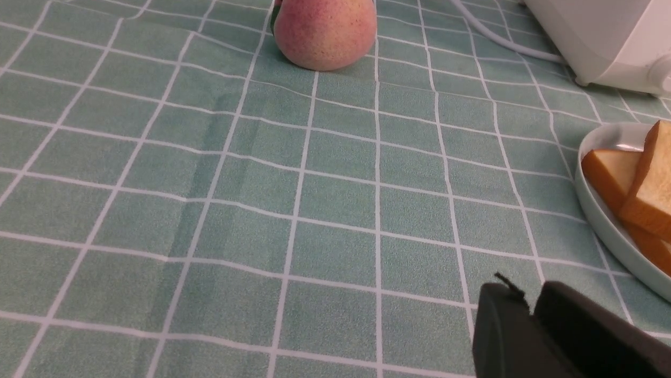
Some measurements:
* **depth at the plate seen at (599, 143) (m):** 0.364
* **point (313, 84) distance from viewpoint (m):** 0.349
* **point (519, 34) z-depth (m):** 0.508
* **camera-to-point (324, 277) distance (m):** 0.236
